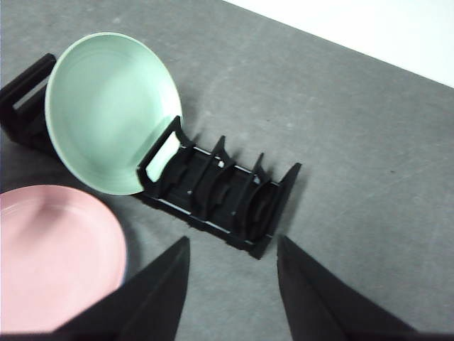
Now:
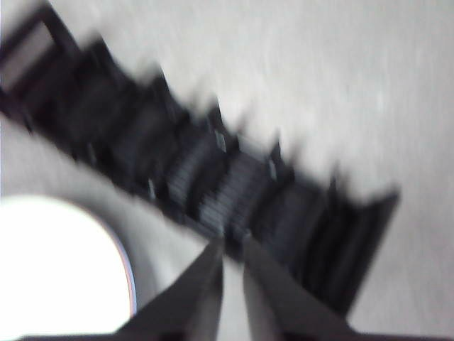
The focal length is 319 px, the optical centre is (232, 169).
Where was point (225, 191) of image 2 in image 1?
[185, 181]
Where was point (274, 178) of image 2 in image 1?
[221, 166]
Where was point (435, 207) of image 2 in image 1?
[327, 187]
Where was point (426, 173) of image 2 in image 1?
[320, 167]
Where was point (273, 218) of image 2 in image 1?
[221, 197]
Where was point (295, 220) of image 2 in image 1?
[237, 199]
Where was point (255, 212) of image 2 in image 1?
[208, 191]
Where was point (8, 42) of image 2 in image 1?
[24, 76]
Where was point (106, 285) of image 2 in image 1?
[97, 249]
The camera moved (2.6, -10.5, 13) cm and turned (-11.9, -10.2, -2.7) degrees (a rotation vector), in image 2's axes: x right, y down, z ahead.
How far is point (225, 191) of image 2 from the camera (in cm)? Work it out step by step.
In image 1: (185, 181)
Lens distortion: small
Without the rotation = (185, 181) rotated by (11.9, 10.2, 2.7) degrees = (243, 113)
Disparity in y = 113 - 191 = -78 px
Pixels from centre = 113 - 169 = -56 px
Depth = (focal length * move down - pixels from centre * move ahead) / disparity = (319 * (-10.5) - (-56) * 13) / (-78) = (-3349.5 - (-728)) / (-78) = -2621.5 / (-78) = 33.6 cm
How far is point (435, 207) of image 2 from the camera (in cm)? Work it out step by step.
In image 1: (327, 187)
Lens distortion: small
Without the rotation = (327, 187) rotated by (11.9, 10.2, 2.7) degrees = (395, 125)
Disparity in y = 125 - 207 = -82 px
Pixels from centre = 125 - 169 = -44 px
Depth = (focal length * move down - pixels from centre * move ahead) / disparity = (319 * (-10.5) - (-44) * 13) / (-82) = (-3349.5 - (-572)) / (-82) = -2777.5 / (-82) = 33.9 cm
